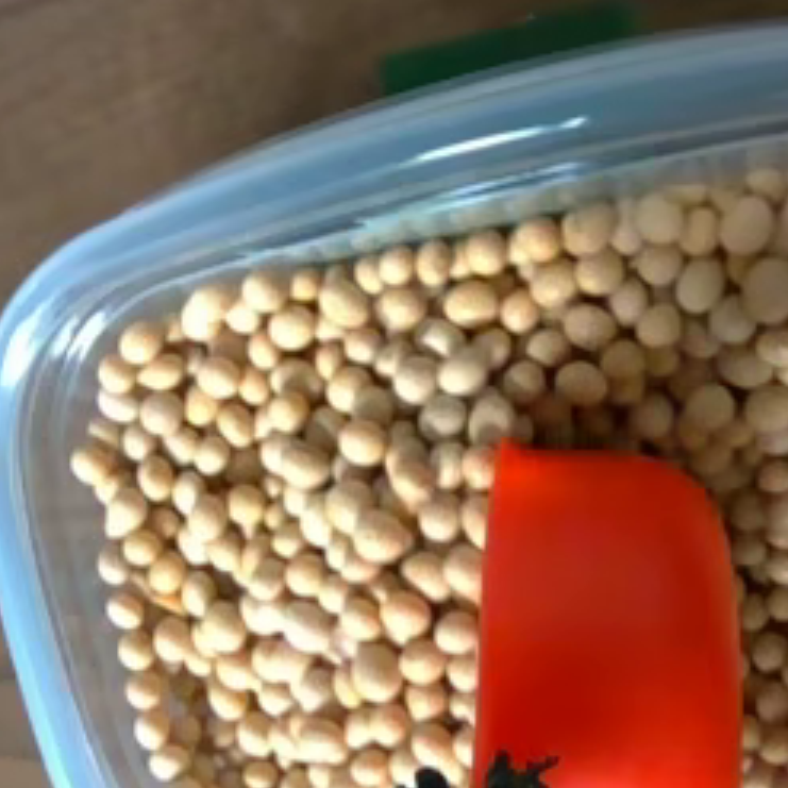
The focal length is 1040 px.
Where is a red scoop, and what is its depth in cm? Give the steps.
Location: (610, 623)
Edges: (479, 679), (737, 696)
Size in pixels = sqrt((737 - 479)**2 + (696 - 679)**2) = 259 px
True size ~ 3.0 cm
Distance = focal length * true size / size in pixels = 1040 * 3.0 / 259 = 12.0 cm
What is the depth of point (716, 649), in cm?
11.6
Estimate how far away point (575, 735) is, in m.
0.109
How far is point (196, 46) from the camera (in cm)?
20.5
